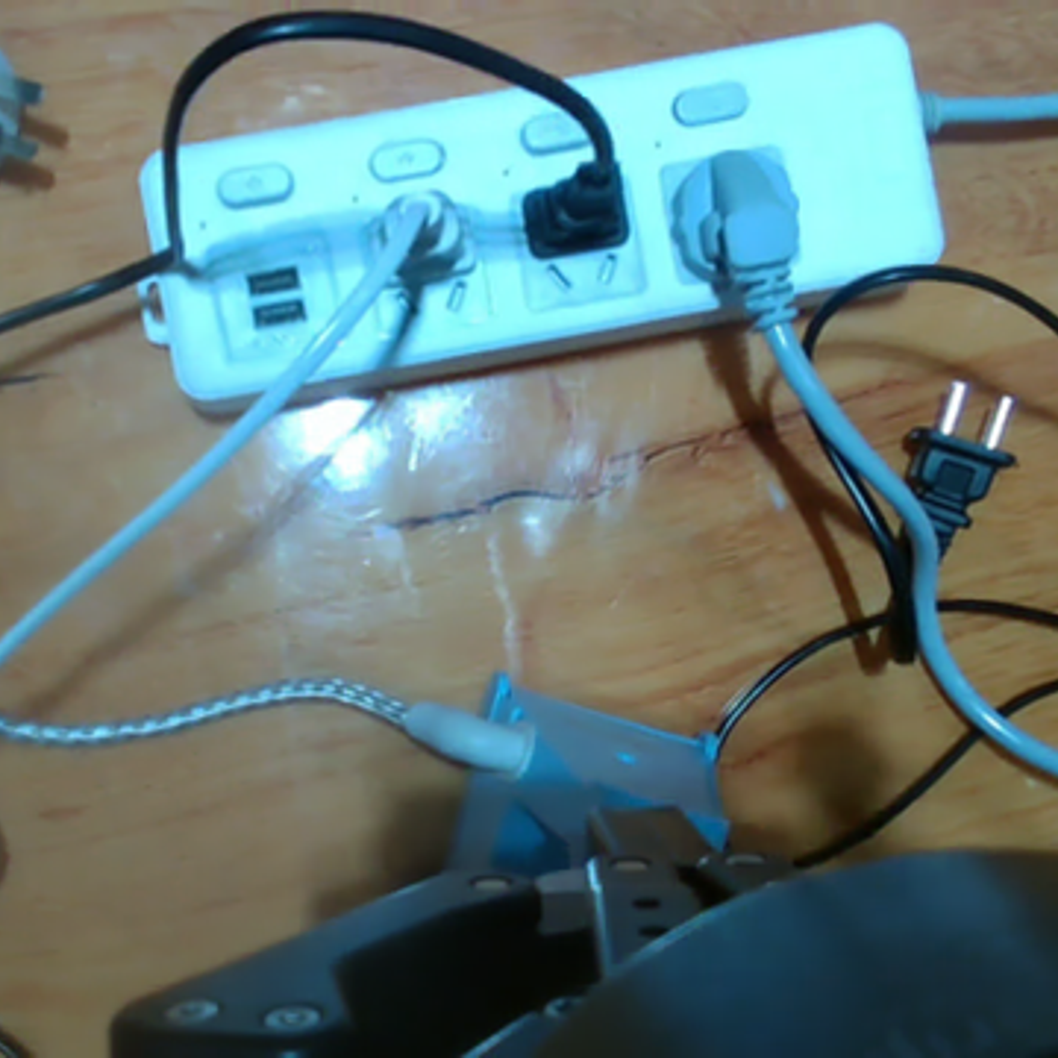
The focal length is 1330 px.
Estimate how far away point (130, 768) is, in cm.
38.7
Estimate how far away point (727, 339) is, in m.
0.39
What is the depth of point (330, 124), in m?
0.37
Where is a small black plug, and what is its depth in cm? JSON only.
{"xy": [959, 465], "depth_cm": 37.6}
